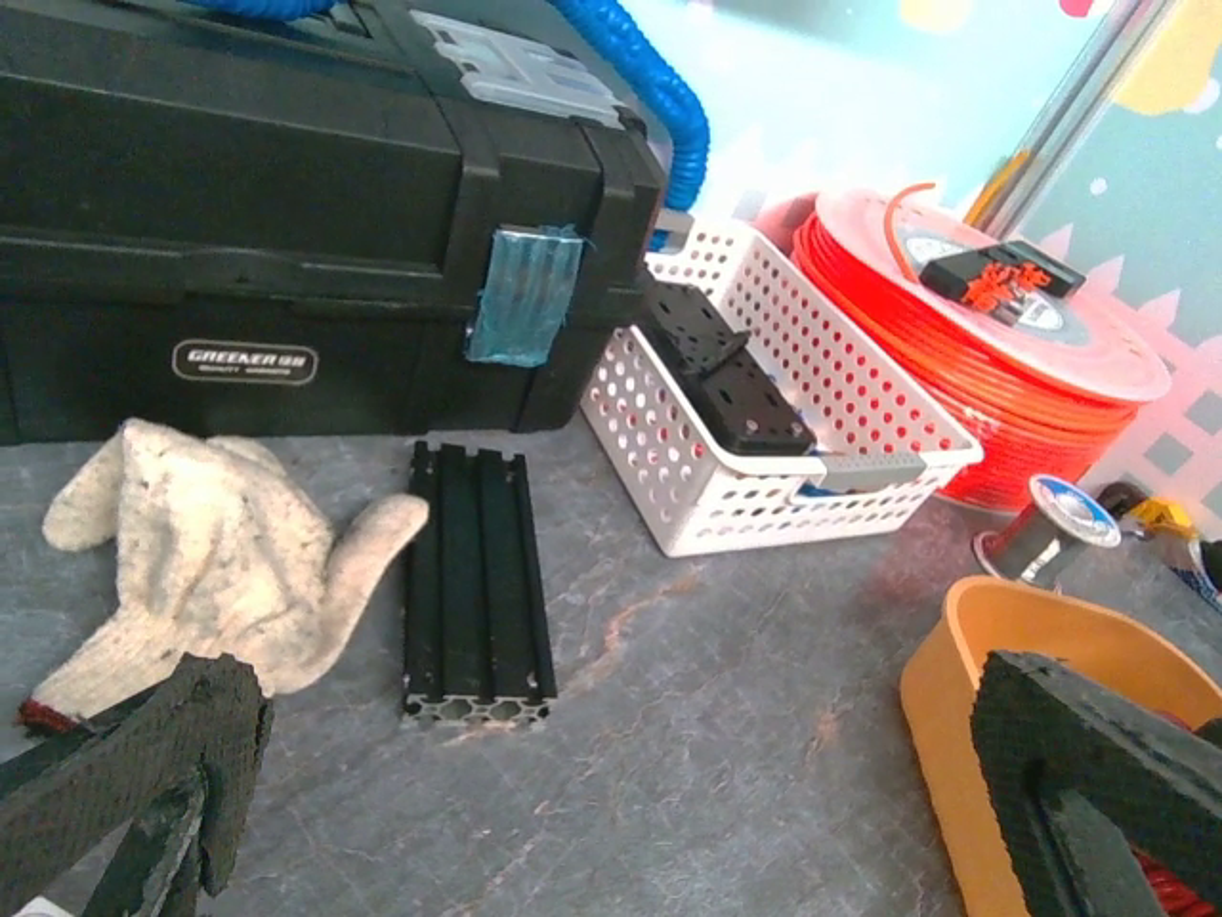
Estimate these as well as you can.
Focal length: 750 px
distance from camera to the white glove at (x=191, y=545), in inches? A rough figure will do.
11 inches
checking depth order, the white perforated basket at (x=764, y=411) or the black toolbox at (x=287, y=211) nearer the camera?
The black toolbox
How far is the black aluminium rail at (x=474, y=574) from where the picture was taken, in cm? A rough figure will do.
34 centimeters
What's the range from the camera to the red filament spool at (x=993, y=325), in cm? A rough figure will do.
53 centimeters
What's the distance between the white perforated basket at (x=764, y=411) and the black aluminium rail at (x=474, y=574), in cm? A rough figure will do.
26 centimeters
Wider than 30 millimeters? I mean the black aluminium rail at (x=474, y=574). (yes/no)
Yes
